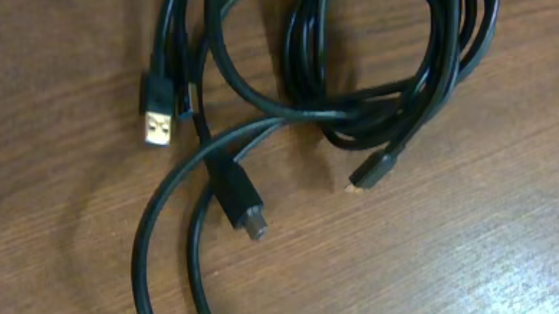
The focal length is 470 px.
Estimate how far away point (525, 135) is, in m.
0.291
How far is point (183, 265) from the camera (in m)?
0.214
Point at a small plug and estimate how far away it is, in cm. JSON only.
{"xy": [155, 105], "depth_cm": 20.6}
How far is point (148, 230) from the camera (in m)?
0.190
